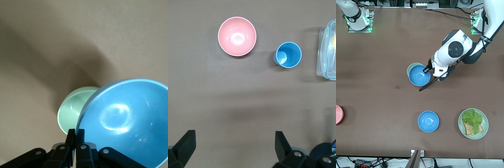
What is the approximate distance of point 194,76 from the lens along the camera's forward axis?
531 millimetres

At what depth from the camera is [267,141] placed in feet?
1.902

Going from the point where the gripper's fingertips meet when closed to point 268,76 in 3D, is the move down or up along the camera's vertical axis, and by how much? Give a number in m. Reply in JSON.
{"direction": "up", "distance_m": 0.089}

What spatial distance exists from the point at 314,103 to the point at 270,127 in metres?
0.212

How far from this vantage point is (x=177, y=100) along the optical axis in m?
0.536

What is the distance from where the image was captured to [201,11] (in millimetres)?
508

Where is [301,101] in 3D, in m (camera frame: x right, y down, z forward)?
(0.205, 0.074, 0.572)

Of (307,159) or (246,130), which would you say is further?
(246,130)

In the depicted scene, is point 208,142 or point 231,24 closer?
point 231,24

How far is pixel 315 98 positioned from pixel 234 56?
1.233ft

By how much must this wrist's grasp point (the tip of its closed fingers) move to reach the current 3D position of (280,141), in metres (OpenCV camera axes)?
(0.045, -0.007, -0.038)

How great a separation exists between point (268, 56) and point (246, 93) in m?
0.173

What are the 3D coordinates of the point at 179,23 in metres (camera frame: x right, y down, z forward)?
(-0.280, -0.235, 0.507)

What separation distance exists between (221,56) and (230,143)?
366mm

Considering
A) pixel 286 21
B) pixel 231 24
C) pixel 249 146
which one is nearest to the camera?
pixel 231 24

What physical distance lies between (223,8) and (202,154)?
603mm

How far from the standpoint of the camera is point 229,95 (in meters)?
0.548

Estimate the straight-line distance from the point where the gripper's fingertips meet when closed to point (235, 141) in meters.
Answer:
0.450

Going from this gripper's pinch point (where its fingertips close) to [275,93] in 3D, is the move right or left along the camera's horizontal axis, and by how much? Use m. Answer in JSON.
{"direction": "right", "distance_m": 0.115}

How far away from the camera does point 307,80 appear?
0.565 m

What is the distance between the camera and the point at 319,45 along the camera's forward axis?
0.546 metres

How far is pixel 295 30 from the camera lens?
1.773ft

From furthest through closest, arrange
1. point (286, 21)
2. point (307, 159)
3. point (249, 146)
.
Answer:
1. point (249, 146)
2. point (286, 21)
3. point (307, 159)

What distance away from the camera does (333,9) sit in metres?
0.542

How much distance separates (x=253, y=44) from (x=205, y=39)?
192mm

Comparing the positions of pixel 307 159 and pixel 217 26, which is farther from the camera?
pixel 217 26

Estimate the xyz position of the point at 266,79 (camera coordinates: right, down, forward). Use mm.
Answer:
(58, -19, 552)
